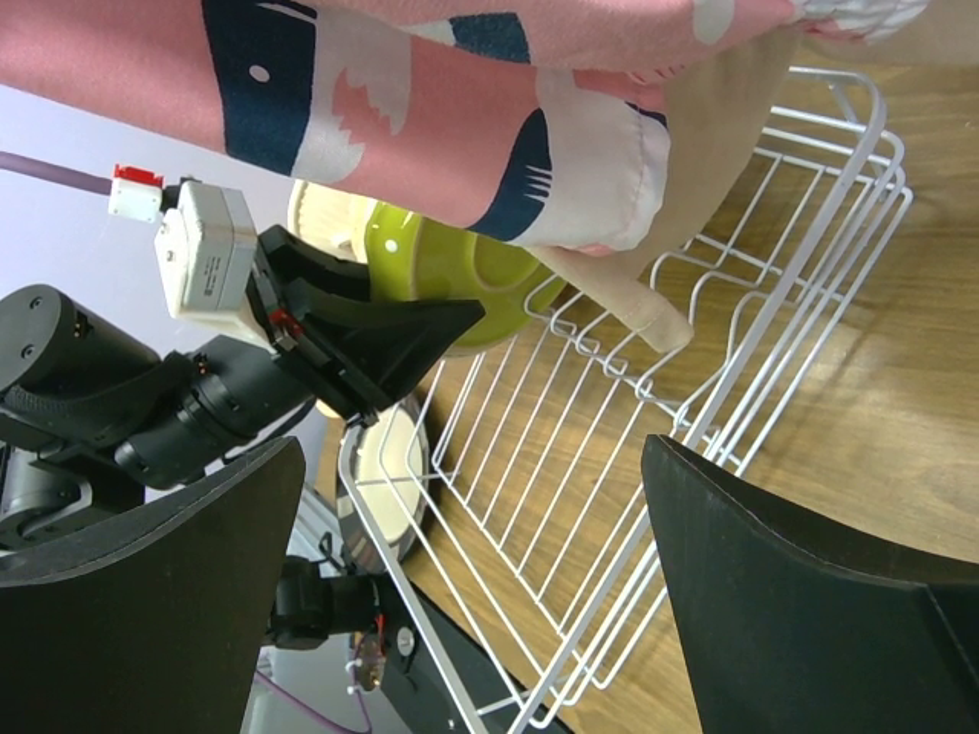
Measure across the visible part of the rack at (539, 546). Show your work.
Actual size ≈ 17.5 cm
Edge pixels: (535, 312), (752, 462)
Size in pixels = sqrt((752 - 535)^2 + (462 - 312)^2) = 264 px
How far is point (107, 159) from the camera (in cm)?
71.9
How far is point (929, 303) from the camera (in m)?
0.308
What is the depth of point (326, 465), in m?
0.870
